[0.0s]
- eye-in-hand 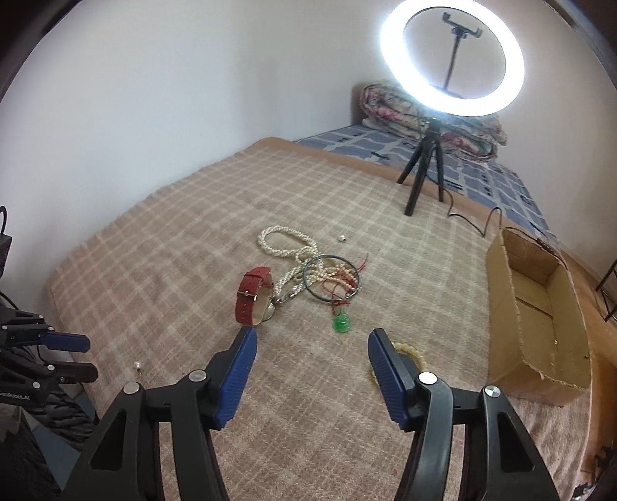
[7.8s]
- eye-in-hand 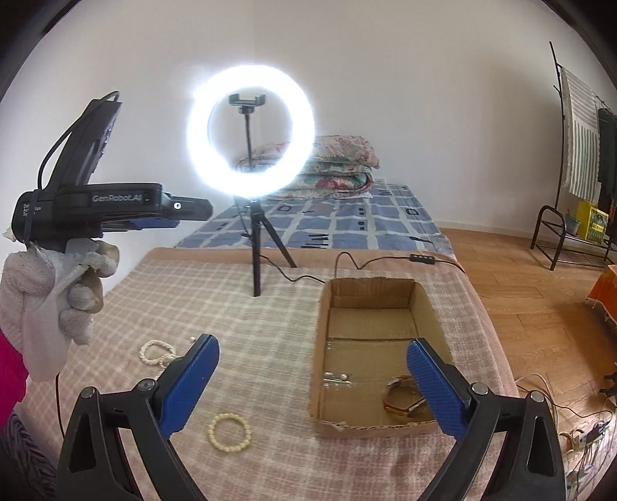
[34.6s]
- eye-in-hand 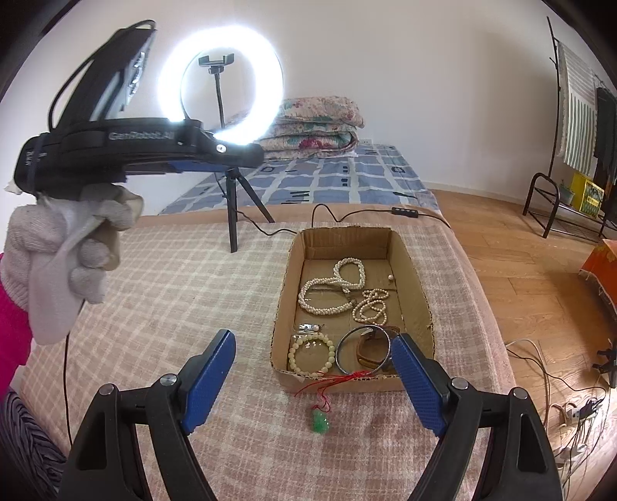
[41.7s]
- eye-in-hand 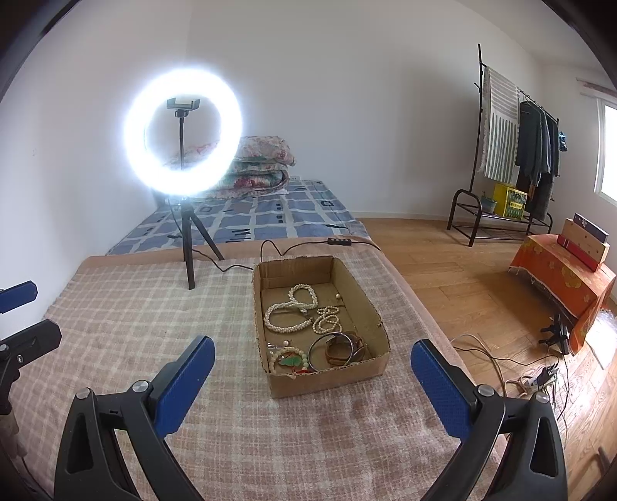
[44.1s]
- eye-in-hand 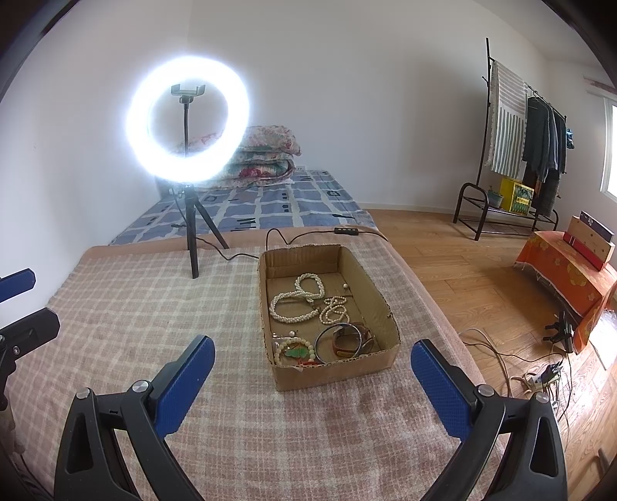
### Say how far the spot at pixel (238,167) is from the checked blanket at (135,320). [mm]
987 millimeters

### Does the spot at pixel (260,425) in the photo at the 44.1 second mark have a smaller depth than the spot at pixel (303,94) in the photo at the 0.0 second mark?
yes

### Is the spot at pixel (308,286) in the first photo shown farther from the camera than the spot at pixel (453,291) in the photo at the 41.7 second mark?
no

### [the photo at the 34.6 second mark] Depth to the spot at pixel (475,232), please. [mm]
1071 millimeters

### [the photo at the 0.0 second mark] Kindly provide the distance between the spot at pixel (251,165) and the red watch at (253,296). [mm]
436 millimeters

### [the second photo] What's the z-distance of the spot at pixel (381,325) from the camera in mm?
387 millimeters

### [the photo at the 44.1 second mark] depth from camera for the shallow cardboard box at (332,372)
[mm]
260 millimeters

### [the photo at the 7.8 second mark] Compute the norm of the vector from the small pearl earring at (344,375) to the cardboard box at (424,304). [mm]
172 millimeters

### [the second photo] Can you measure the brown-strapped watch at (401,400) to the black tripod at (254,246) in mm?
404 millimeters

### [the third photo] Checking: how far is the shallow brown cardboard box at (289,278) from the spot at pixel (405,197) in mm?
520 millimeters

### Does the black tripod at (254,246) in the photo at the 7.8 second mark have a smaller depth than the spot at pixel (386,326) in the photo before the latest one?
no

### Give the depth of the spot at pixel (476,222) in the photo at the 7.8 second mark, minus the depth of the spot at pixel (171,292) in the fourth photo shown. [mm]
1027 millimeters

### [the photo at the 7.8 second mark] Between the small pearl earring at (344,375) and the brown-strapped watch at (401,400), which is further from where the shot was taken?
the small pearl earring

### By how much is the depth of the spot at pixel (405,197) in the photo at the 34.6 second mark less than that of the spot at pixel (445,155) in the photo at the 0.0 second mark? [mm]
183 millimeters

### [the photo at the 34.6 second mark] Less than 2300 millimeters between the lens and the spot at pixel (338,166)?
yes

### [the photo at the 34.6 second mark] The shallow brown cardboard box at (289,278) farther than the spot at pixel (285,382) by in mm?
107 millimeters

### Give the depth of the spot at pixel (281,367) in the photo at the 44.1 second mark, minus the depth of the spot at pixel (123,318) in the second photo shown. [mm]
-192 millimeters

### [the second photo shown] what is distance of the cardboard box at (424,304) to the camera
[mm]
355 millimeters

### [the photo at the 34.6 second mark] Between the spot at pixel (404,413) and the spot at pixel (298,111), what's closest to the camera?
the spot at pixel (404,413)

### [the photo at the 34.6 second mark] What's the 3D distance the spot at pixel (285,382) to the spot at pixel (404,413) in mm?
138 millimeters

